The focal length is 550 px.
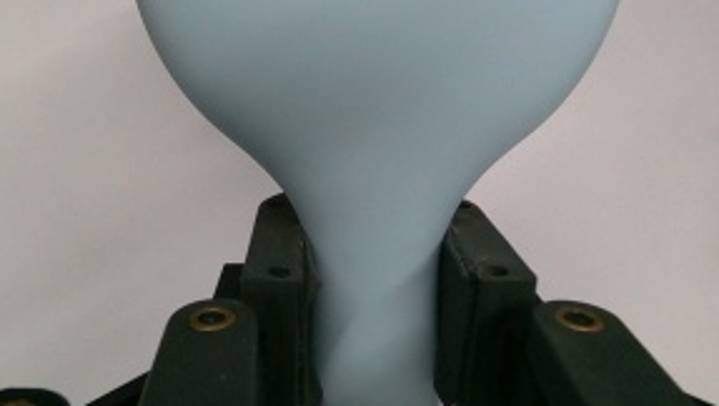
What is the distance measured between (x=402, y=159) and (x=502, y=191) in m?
0.214

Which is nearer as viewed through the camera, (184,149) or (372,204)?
(372,204)

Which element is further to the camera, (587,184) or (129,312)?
(587,184)

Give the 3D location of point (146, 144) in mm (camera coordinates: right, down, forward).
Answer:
(-101, -28, 253)

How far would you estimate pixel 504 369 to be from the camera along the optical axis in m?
0.074

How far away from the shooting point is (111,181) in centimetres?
24.2

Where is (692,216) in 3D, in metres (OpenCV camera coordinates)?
(0.173, 0.008, 0.292)

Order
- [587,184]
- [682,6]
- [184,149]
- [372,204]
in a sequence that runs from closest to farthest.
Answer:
[372,204]
[184,149]
[587,184]
[682,6]

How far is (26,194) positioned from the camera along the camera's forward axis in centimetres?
23.2

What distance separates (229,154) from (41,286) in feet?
0.329

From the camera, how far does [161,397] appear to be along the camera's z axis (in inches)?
2.13

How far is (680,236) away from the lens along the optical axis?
0.934 feet

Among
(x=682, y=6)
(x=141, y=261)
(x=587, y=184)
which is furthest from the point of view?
(x=682, y=6)

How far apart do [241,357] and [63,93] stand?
246 millimetres

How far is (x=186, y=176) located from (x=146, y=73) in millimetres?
63

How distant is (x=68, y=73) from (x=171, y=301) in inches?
5.12

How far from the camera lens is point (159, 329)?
0.217 meters

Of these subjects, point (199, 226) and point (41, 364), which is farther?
point (199, 226)

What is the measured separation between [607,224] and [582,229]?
0.59 inches

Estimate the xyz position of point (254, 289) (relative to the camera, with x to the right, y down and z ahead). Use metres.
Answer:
(-0.014, 0.011, 0.071)

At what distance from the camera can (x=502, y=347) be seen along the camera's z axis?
0.074m

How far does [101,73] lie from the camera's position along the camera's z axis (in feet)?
0.875

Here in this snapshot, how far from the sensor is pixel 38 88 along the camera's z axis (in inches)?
10.10
